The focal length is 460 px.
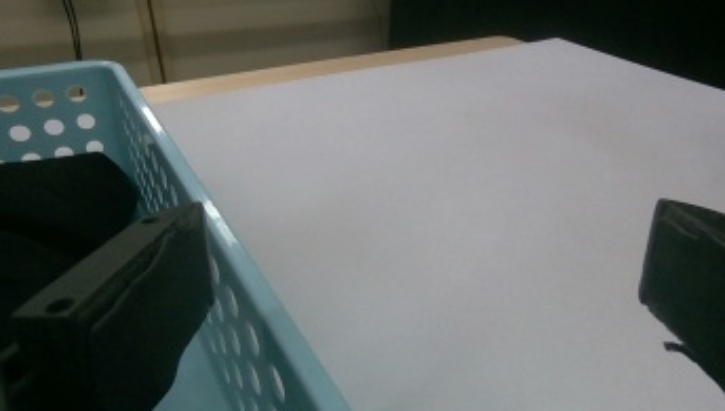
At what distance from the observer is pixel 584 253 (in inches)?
10.66

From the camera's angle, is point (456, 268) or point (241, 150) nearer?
point (456, 268)

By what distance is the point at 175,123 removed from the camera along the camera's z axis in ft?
1.246

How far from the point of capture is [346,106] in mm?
430

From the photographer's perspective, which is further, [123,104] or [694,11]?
[694,11]

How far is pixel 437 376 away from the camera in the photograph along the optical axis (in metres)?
0.198

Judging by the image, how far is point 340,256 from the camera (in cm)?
25.7

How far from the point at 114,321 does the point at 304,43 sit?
5.722 ft

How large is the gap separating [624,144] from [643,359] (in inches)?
9.69

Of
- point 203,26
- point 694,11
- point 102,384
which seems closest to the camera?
point 102,384

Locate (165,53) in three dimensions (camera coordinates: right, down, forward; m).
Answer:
(-0.604, -0.467, 1.407)

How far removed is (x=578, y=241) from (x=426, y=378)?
14.4 cm

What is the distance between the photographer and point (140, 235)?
0.079 metres

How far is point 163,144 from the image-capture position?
175 mm

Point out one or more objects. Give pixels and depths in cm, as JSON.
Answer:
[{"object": "black cloth", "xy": [28, 199], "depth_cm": 20.8}]

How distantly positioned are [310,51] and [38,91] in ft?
5.160

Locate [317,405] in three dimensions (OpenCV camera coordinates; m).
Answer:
(-0.009, 0.040, 0.092)

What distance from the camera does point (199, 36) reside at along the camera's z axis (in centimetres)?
144.1
